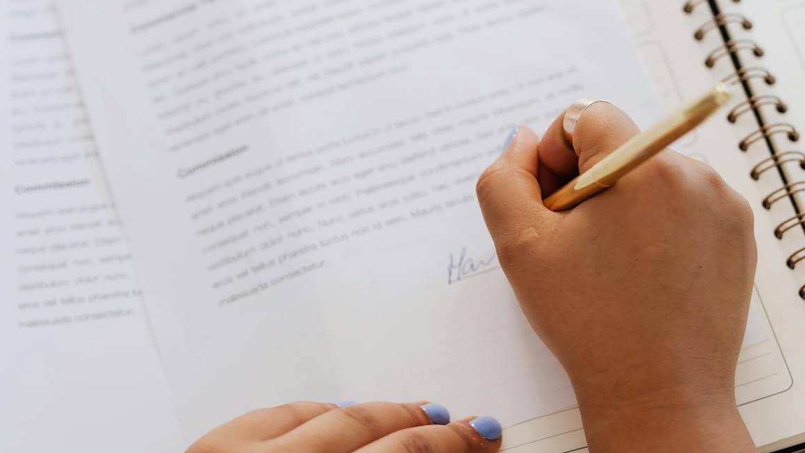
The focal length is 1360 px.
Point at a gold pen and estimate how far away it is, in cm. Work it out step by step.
Location: (637, 150)
Edges: (547, 208), (728, 90)
Apparent span = √((728 − 547)² + (208 − 90)²) = 216 px
True span ≈ 7.5 cm
Depth = focal length × true span ÷ apparent span = 1360 × 7.5 ÷ 216 = 47.2 cm
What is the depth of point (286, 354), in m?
0.55
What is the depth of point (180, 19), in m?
0.61
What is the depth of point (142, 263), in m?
0.57
